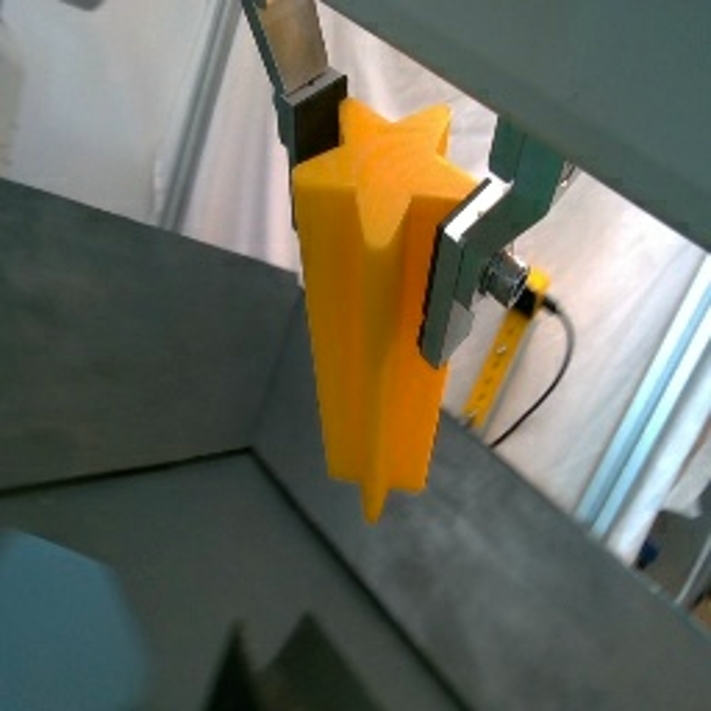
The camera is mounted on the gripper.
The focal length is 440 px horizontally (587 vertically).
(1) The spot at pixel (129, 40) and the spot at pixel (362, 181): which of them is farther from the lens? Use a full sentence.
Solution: Between the spot at pixel (129, 40) and the spot at pixel (362, 181), the greater distance from the camera belongs to the spot at pixel (129, 40).
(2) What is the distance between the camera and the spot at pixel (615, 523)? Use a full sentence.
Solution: The camera is separated from the spot at pixel (615, 523) by 0.529 m.
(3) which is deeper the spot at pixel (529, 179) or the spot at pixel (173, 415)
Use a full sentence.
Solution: Between the spot at pixel (529, 179) and the spot at pixel (173, 415), the object deeper in the scene is the spot at pixel (173, 415).
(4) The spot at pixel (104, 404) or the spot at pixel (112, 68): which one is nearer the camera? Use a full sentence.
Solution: Of the spot at pixel (104, 404) and the spot at pixel (112, 68), the one in front from the camera's view is the spot at pixel (104, 404).
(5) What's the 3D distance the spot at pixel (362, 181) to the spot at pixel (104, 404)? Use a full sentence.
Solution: The direct distance between the spot at pixel (362, 181) and the spot at pixel (104, 404) works out to 0.395 m.
